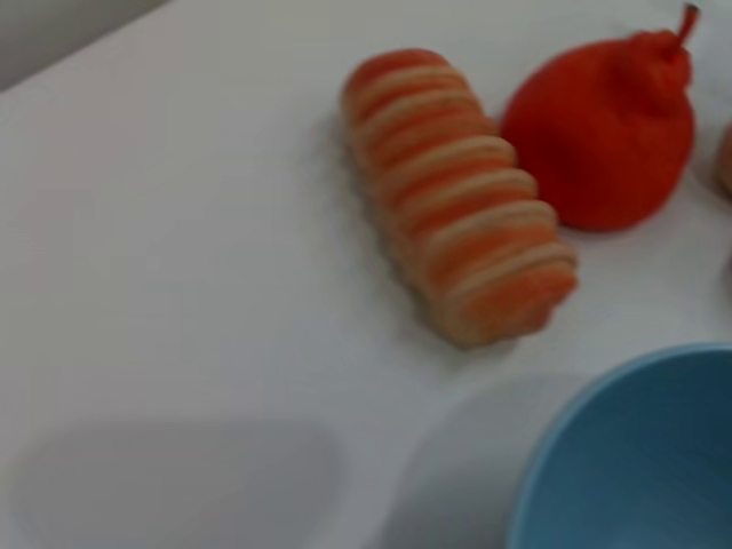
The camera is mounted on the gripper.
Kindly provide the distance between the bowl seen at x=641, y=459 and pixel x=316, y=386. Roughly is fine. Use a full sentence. The estimated distance from pixel x=316, y=386 to the bowl seen at x=641, y=459 is 111 millimetres.
